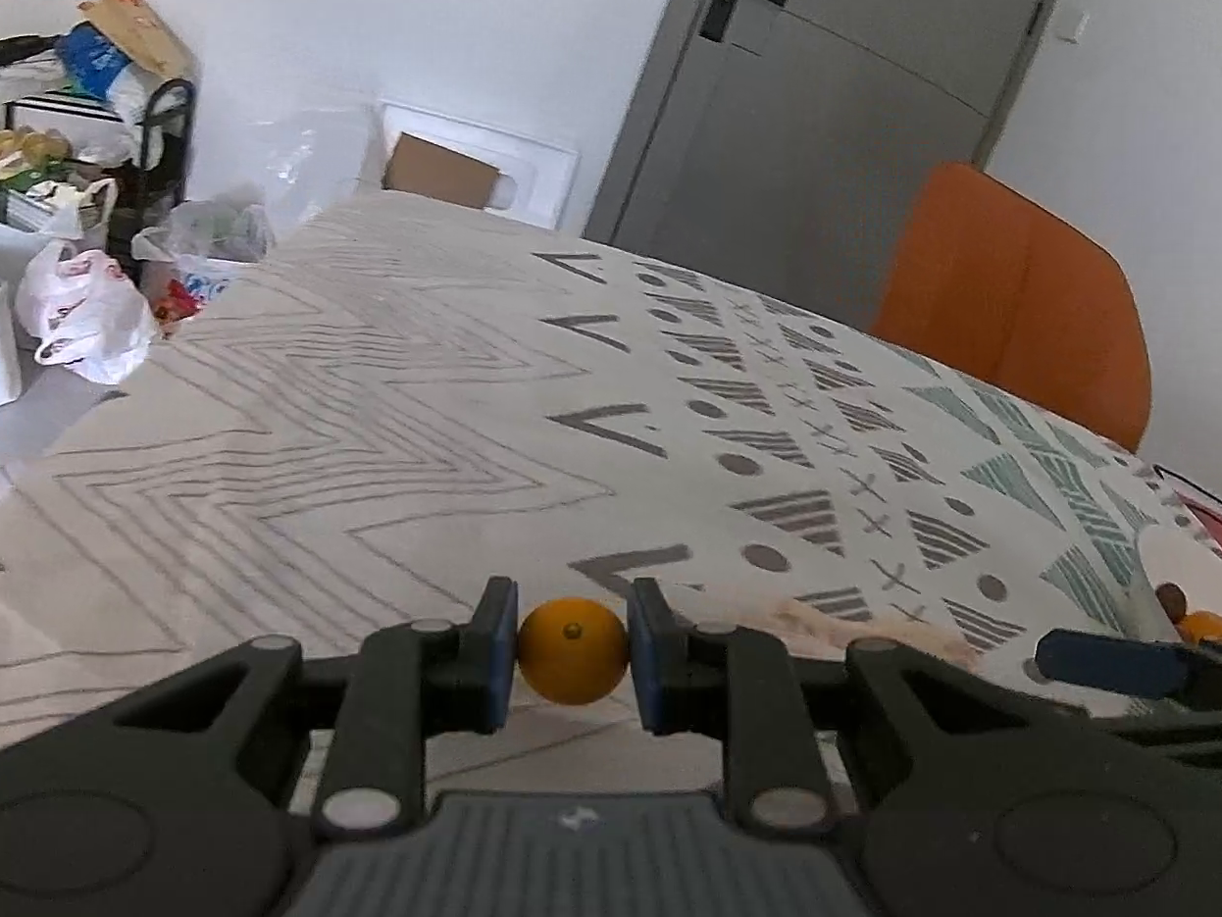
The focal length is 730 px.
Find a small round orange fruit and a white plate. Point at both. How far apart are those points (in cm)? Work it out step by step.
Small round orange fruit: pixel (570, 641), depth ≈ 12.7 cm
White plate: pixel (1169, 557), depth ≈ 31.8 cm
Gap in the image plane ≈ 35.1 cm
Depth gap = 31.8 - 12.7 = 19.1 cm
Distance = sqrt(gap in the image plane^2 + depth gap^2) = sqrt(35.1^2 + 19.1^2) = 40.0 cm
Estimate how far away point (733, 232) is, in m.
1.69
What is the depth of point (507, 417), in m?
0.27
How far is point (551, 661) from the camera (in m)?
0.13
